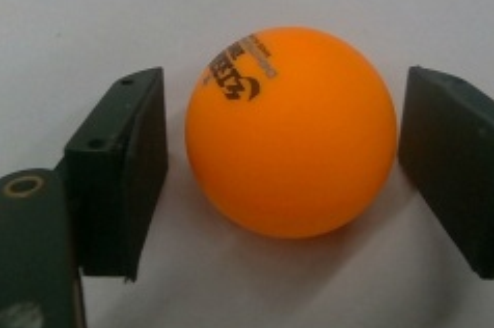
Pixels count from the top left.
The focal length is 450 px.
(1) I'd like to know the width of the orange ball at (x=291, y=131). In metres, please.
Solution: 0.036
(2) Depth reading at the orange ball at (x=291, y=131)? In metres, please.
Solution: 0.072
